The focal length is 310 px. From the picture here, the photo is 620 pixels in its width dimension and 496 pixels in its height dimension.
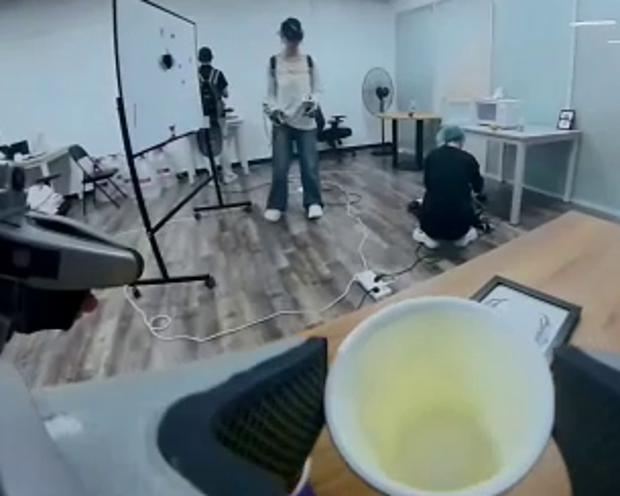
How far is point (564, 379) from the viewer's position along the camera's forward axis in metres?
0.064

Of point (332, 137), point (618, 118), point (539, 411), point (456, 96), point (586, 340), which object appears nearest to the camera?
point (539, 411)

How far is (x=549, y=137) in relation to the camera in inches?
72.37

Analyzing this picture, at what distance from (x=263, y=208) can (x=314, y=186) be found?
2.171 ft

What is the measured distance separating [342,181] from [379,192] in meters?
0.604

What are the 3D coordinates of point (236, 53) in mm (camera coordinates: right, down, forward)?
(-1219, -2664, 4089)

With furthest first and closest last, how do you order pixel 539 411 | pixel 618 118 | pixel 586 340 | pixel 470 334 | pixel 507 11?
pixel 507 11
pixel 618 118
pixel 586 340
pixel 470 334
pixel 539 411

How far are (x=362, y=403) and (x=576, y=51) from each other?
3359mm

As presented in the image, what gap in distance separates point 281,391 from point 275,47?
5035 millimetres

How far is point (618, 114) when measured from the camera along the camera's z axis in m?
1.544

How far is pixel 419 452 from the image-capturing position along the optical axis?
93 mm

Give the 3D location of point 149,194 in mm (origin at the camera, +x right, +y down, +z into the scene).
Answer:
(-2141, -634, 4173)

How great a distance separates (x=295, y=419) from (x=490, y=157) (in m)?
3.923

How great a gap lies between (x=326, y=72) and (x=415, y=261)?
3.772 meters

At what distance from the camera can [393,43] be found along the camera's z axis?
4370 mm

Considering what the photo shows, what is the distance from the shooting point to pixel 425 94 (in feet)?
12.993

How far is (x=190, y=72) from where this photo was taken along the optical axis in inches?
92.91

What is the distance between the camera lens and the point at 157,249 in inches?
77.74

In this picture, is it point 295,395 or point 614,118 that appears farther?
point 614,118

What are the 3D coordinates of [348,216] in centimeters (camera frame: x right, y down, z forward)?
(33.2, -27.6, 275.5)

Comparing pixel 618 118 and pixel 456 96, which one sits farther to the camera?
pixel 456 96

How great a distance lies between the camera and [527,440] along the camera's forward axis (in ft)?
0.217

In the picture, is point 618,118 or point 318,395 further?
point 618,118
